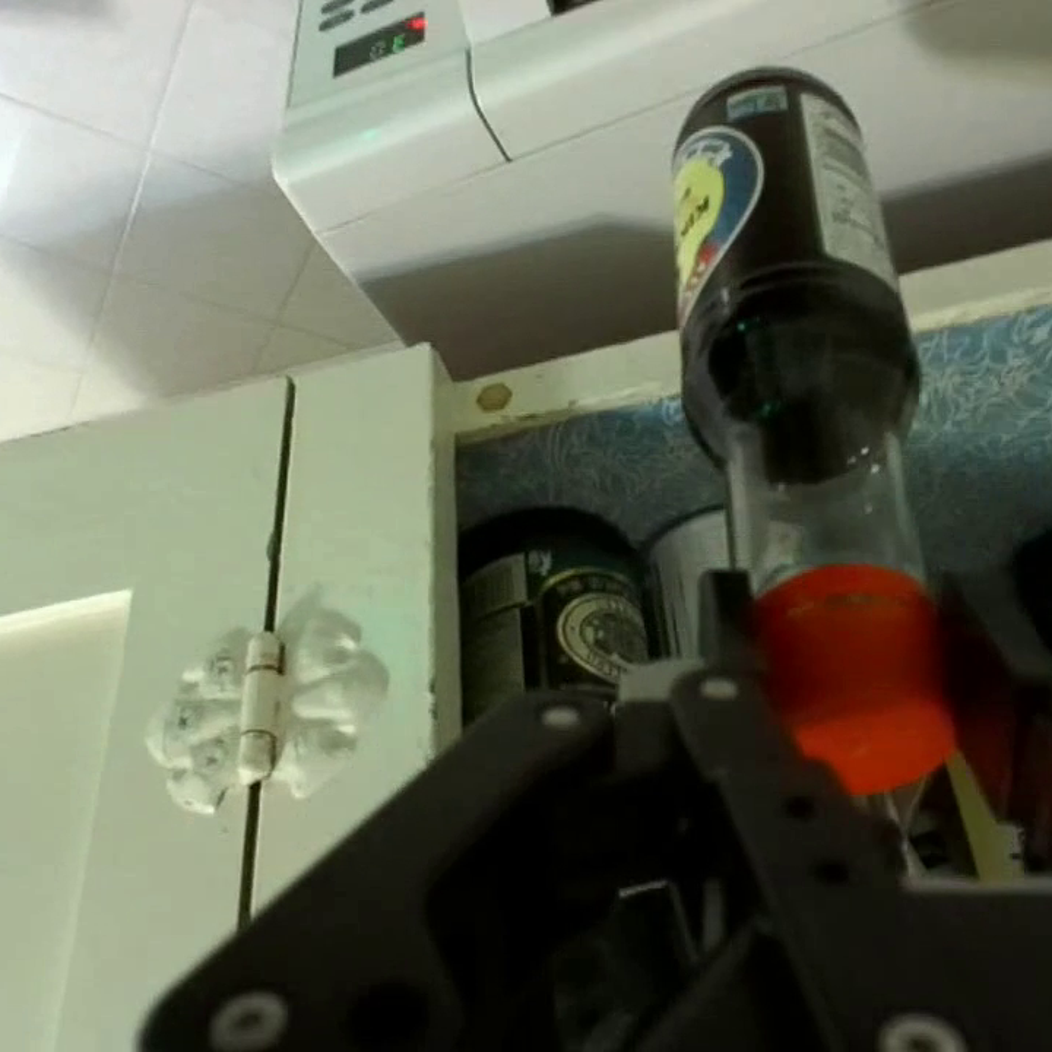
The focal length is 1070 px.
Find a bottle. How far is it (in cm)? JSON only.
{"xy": [791, 309], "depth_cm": 19.8}
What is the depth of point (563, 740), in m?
0.12
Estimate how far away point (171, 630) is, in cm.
29.7
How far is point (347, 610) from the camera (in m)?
0.29
